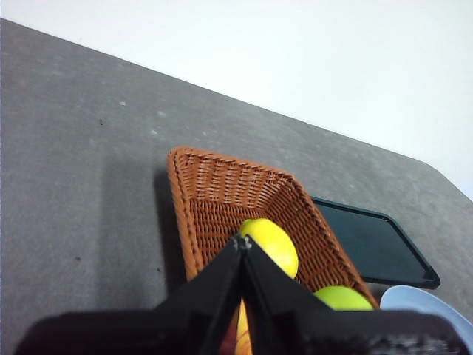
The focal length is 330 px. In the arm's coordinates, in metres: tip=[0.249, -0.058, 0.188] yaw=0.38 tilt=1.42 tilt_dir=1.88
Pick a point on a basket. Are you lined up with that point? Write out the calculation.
Basket: at (222, 192)
Going straight down, the gripper lands: below the picture
Error right in the picture ≈ 0.040 m
Error up in the picture ≈ 0.272 m
Picture right, in the arm's axes = (cos(yaw), sin(yaw)) = (cos(0.38), sin(0.38)) = (0.929, 0.371)
Picture up, in the arm's axes = (-sin(yaw), cos(yaw)) = (-0.371, 0.929)
Move = error right * picture right + error up * picture up = 0.040 * (0.929, 0.371) + 0.272 * (-0.371, 0.929) = (-0.064, 0.268) m
New position = tip + move = (0.249, -0.058) + (-0.064, 0.268) = (0.185, 0.210) m
Length of the move = sqrt((-0.064)^2 + 0.268^2) = 0.276 m
Lined up (within 0.02 m)? 0.276 >= 0.02, so no
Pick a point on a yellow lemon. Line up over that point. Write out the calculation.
Yellow lemon: at (273, 246)
Going straight down, the gripper lands: below the picture
Error right in the picture ≈ 0.086 m
Error up in the picture ≈ 0.153 m
Picture right, in the arm's axes = (cos(yaw), sin(yaw)) = (cos(0.38), sin(0.38)) = (0.929, 0.371)
Picture up, in the arm's axes = (-sin(yaw), cos(yaw)) = (-0.371, 0.929)
Move = error right * picture right + error up * picture up = 0.086 * (0.929, 0.371) + 0.153 * (-0.371, 0.929) = (0.023, 0.174) m
New position = tip + move = (0.249, -0.058) + (0.023, 0.174) = (0.272, 0.116) m
Length of the move = sqrt(0.023^2 + 0.174^2) = 0.176 m
Lined up to begin with (within 0.02 m)? 0.176 >= 0.02, so no
